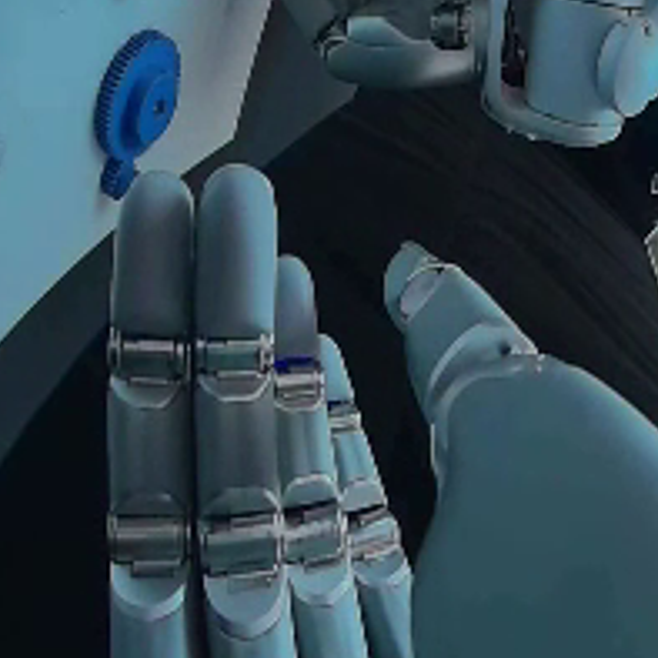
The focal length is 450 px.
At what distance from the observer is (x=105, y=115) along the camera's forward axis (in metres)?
0.20

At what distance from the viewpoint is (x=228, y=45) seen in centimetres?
28.1

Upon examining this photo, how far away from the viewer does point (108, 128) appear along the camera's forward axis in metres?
0.20

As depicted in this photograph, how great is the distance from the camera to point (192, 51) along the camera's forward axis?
251mm

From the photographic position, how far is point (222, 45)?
10.82 inches

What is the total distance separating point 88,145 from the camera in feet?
0.68
